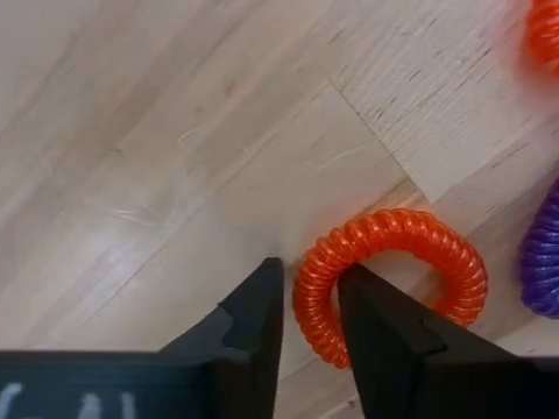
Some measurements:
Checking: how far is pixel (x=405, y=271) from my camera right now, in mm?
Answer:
103 millimetres from the camera.
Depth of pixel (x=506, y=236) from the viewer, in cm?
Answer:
It's about 9.8 centimetres away.
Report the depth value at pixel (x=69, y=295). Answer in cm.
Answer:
Close to 10.6 centimetres.
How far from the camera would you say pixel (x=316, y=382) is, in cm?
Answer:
Pixel (x=316, y=382) sits about 12.3 centimetres away.
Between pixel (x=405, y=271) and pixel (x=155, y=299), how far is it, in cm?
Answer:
That's roughly 7.0 centimetres.
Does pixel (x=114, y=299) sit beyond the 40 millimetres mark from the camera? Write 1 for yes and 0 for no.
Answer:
1
